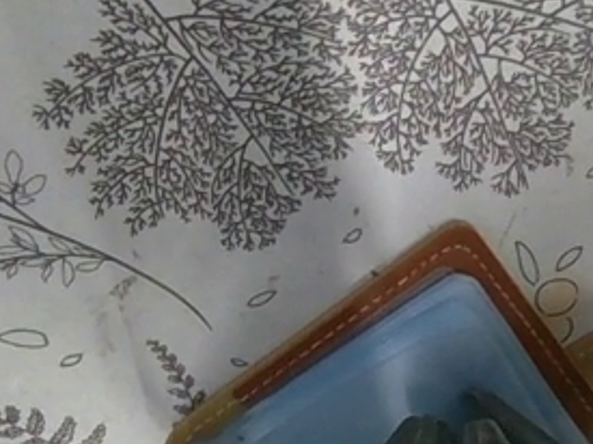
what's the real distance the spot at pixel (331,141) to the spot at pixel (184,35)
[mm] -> Roughly 31 millimeters
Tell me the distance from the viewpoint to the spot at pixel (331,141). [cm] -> Roughly 17.1 centimeters
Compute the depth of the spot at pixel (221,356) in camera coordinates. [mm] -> Roughly 186 millimeters
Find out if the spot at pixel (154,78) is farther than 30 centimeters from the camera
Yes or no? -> No
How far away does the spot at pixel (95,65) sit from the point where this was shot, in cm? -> Roughly 16.3 centimeters
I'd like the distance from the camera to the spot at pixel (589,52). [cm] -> Roughly 16.9 centimeters
